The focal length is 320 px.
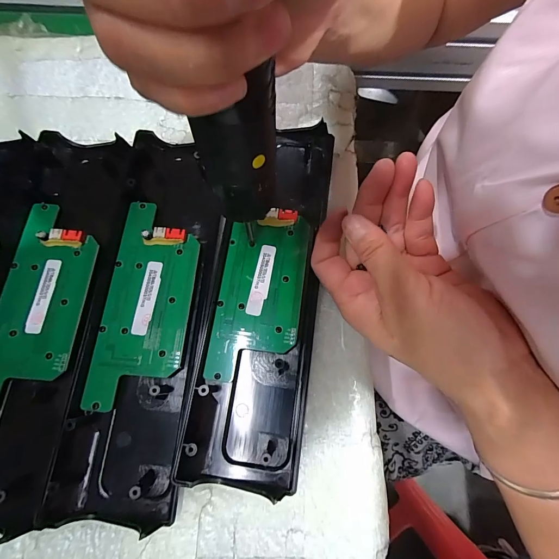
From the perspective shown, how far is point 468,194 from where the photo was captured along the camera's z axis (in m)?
0.154

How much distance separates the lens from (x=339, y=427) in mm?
197

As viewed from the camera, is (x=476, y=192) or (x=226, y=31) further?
(x=476, y=192)

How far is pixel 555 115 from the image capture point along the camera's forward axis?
0.116 metres

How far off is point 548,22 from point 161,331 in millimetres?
240

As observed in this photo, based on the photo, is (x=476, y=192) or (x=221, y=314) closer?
(x=476, y=192)

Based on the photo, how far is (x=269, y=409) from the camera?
19.8 centimetres

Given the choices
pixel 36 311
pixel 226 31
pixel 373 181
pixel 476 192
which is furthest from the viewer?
pixel 36 311

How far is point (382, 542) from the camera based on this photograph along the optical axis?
0.184 meters

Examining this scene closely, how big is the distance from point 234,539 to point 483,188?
0.224 metres

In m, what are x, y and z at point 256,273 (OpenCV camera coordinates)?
(-0.016, -0.004, 0.215)

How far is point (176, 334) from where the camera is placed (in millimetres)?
204

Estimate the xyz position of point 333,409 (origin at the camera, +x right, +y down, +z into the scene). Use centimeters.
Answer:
(3.3, 8.1, 19.9)

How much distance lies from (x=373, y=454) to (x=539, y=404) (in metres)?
0.092

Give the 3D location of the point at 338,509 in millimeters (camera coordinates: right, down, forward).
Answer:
(34, 133, 185)

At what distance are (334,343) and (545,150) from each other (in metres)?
0.145

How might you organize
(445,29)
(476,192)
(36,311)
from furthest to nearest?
(445,29) > (36,311) > (476,192)

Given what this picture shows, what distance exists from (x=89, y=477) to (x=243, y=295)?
136mm

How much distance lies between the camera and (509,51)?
0.456 feet

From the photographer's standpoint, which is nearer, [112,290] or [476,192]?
[476,192]

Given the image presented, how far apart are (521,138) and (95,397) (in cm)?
24.8

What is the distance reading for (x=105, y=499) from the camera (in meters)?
0.178

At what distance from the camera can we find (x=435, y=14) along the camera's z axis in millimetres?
230
